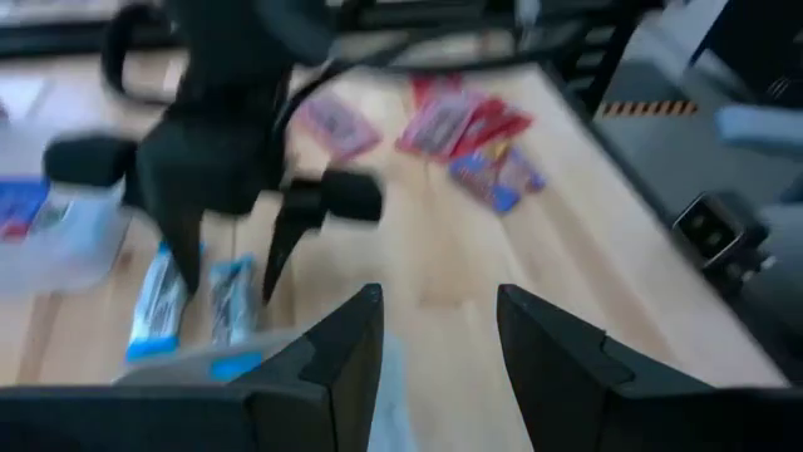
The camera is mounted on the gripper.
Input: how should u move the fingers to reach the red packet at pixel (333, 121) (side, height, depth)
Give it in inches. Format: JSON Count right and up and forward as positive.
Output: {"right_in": -3.5, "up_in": 0.7, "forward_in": 13.7}
